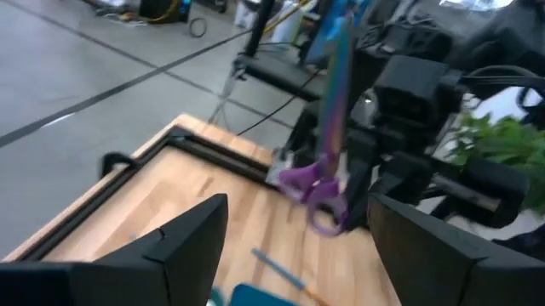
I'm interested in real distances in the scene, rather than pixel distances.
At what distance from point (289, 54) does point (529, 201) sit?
3.853ft

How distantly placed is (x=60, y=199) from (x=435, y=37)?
1.76 metres

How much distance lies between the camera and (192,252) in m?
0.07

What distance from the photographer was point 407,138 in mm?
238

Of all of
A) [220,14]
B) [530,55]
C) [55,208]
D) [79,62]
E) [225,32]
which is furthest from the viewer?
[220,14]

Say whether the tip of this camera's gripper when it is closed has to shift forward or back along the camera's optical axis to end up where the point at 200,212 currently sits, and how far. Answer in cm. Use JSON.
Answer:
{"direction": "back", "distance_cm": 2.4}

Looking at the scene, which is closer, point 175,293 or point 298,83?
point 175,293

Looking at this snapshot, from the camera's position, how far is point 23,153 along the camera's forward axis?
156.0cm

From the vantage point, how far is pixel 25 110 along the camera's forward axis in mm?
1819

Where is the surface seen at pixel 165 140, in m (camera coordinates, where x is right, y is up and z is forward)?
(-0.288, 0.040, 0.725)

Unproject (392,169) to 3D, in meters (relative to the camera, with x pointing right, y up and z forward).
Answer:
(0.097, -0.011, 0.225)

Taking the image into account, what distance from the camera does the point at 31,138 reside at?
65.73 inches

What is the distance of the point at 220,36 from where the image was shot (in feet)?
16.01

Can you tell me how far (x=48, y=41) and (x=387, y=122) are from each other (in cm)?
348.0

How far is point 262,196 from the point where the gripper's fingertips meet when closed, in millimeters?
611

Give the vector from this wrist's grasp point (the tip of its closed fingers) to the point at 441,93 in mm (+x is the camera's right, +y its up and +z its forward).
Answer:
(112, 64, 91)

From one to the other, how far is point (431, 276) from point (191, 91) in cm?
309.0

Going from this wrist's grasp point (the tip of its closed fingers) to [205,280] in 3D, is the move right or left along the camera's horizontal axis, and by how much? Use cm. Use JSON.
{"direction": "left", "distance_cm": 3.1}

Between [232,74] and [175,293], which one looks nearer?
[175,293]

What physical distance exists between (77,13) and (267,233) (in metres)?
4.18

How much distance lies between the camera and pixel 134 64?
292.6 centimetres

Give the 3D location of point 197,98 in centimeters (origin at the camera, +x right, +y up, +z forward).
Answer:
(-80.7, 59.9, 286.1)

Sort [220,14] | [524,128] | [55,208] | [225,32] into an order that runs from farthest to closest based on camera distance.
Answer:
1. [220,14]
2. [225,32]
3. [55,208]
4. [524,128]

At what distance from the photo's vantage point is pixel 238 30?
5.51m

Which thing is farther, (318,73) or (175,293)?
(318,73)

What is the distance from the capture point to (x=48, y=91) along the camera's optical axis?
206.1 centimetres

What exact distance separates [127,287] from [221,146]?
75.3 cm
